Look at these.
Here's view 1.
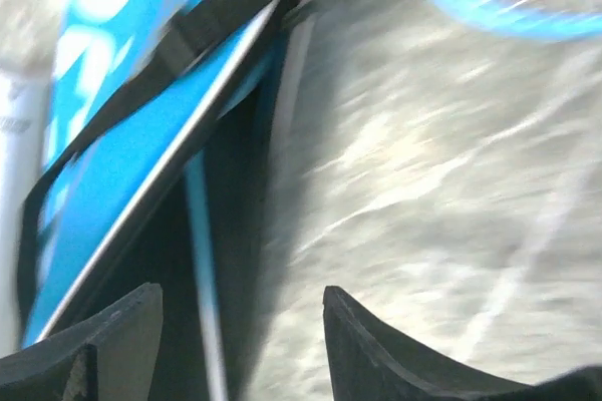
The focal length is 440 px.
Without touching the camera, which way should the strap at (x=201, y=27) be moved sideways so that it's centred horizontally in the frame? right
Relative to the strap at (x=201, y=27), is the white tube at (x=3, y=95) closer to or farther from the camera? farther
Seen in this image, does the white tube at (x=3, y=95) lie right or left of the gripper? left
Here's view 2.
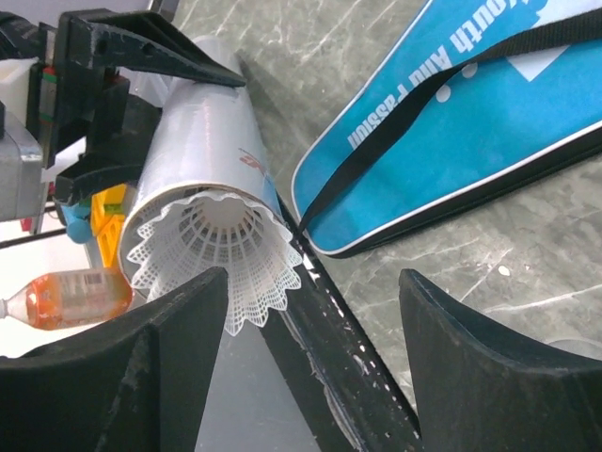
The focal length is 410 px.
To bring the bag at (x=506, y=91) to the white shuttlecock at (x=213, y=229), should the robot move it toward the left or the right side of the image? left
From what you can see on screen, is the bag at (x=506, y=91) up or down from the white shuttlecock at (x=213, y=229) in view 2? up
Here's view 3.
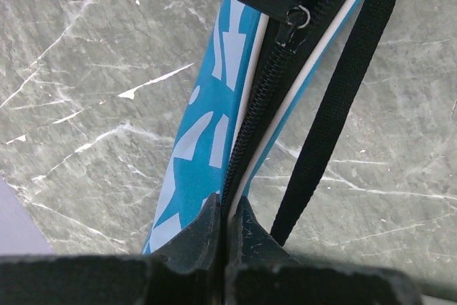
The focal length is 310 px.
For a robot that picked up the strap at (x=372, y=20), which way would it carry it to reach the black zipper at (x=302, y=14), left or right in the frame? left
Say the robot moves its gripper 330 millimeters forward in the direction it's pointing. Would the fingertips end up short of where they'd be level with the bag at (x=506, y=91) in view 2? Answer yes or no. no
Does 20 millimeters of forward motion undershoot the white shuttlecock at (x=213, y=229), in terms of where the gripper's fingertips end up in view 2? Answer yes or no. yes
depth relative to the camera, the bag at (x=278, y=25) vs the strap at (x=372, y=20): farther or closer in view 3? closer
